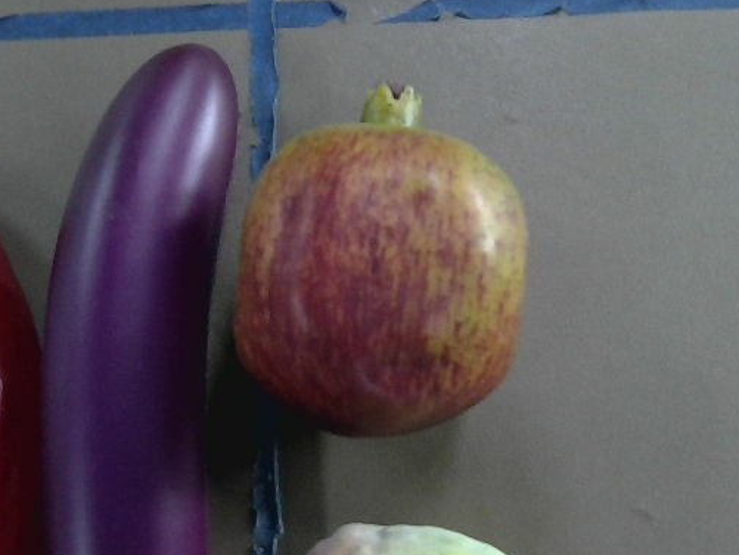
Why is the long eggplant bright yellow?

The eggplant isn't yellow; it is purple.

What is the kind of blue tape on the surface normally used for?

It is normally used for masking off or marking out areas.

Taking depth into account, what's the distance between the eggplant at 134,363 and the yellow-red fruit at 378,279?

2.7 inches

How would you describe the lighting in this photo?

Dim, with some soft highlights

